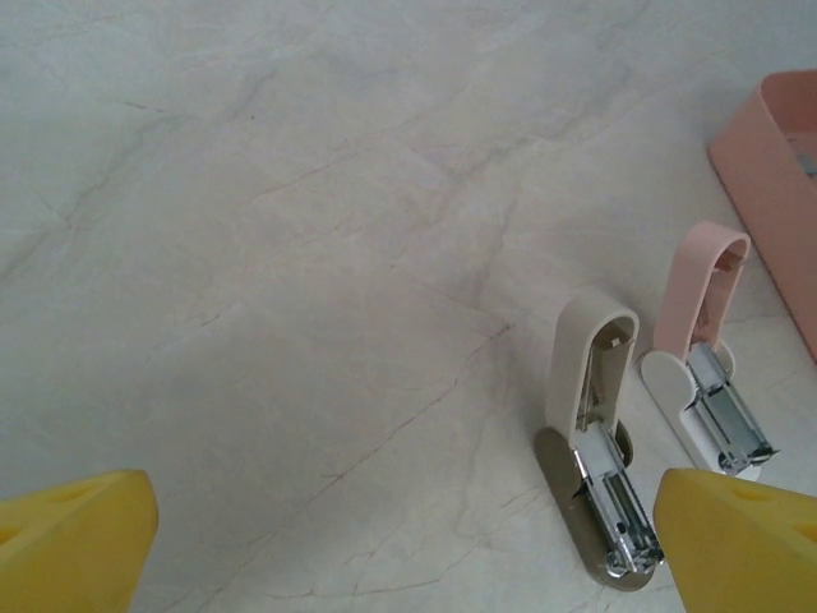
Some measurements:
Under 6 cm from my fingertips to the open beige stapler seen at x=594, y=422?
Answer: no
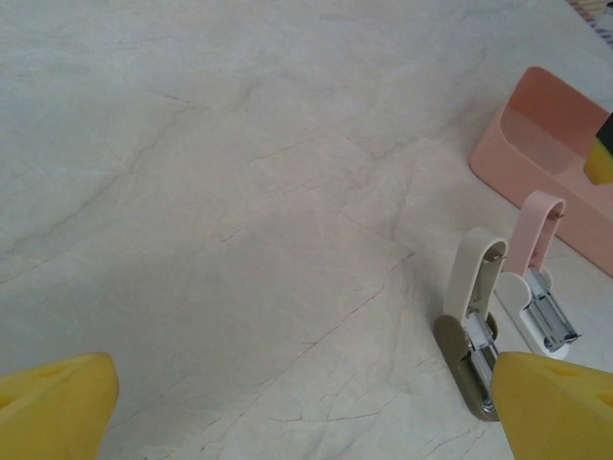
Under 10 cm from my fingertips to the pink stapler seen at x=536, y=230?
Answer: no
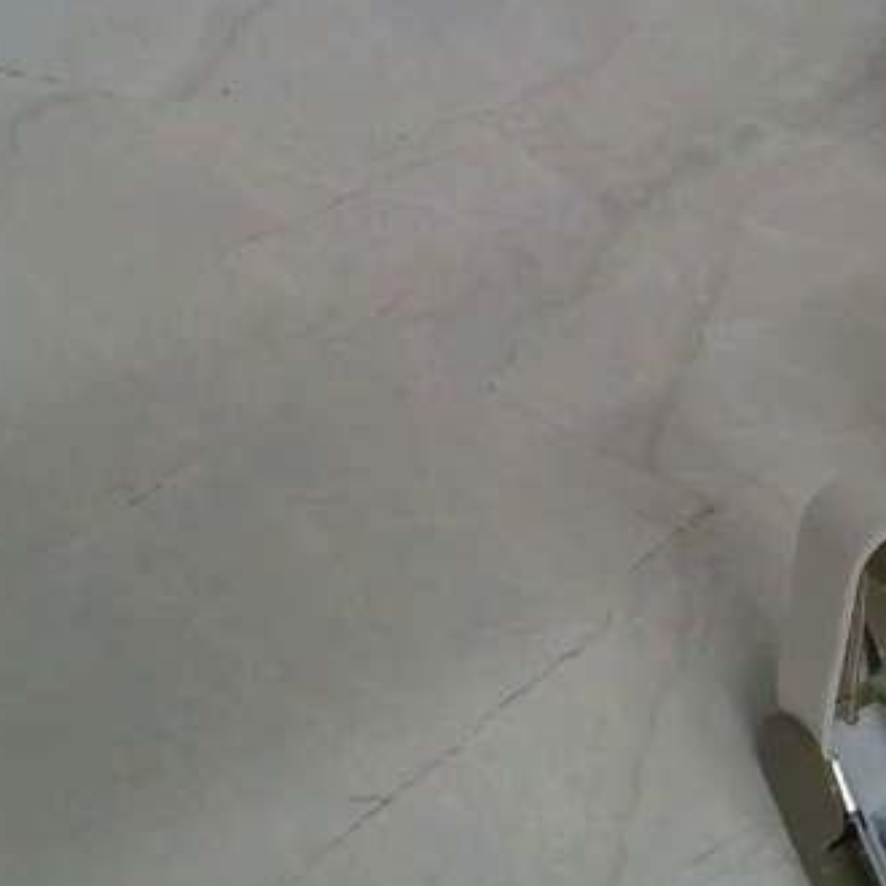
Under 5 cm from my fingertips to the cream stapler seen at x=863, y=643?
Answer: no
